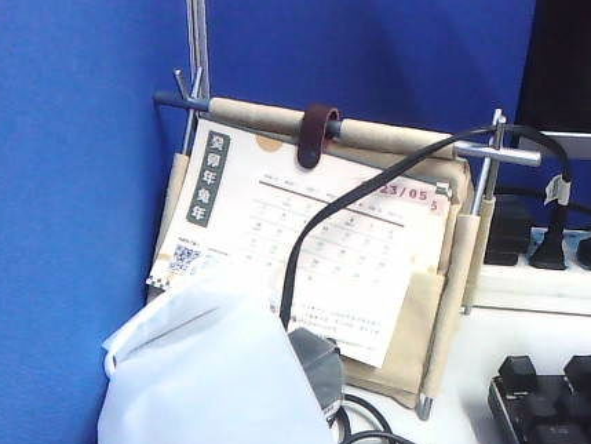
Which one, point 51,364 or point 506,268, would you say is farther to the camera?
point 506,268

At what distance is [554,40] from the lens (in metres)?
0.36

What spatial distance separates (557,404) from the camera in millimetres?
308

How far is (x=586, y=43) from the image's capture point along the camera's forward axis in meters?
0.36

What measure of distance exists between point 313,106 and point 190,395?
0.602 ft

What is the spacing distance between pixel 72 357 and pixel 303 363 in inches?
4.35

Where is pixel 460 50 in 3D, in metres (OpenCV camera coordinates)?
(0.132, -0.137, 0.503)

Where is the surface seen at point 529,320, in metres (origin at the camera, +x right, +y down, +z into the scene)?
(0.174, 0.073, 0.448)

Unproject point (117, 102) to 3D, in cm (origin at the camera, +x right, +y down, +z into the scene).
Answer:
(-9.6, -6.4, 35.8)

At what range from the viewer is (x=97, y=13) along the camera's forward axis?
1.082 ft

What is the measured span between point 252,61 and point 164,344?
0.895ft

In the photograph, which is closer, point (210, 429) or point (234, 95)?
point (210, 429)

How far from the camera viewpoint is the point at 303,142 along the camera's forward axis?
1.232ft

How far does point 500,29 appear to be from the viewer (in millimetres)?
494

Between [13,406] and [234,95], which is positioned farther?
[234,95]

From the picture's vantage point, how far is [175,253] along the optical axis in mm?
403

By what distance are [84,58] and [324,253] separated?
162mm

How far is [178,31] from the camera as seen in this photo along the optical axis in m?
0.48

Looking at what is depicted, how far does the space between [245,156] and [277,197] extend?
0.03 meters

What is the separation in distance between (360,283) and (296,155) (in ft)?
0.28

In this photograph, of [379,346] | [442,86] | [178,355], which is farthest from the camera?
[442,86]

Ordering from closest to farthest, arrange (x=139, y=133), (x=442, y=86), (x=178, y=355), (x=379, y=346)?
(x=178, y=355), (x=379, y=346), (x=139, y=133), (x=442, y=86)

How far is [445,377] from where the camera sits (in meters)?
0.39
